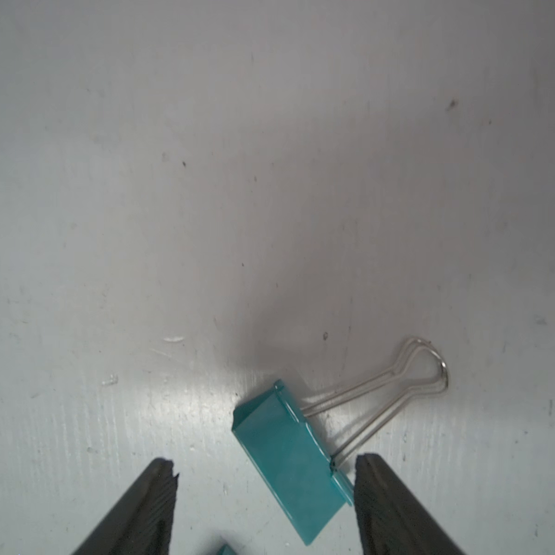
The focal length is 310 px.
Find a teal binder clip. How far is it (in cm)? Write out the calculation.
Position in the image: (310, 486)
Endpoints: (265, 480), (445, 363)
Span in pixels = √((445 - 265)² + (480 - 363)²) = 215 px
Physical span ≈ 7.8 cm
Distance = focal length · physical span / span in pixels = 310 · 7.8 / 215 = 11.2 cm
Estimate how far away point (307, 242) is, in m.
0.114
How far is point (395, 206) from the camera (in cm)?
10.8
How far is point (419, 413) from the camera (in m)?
0.117
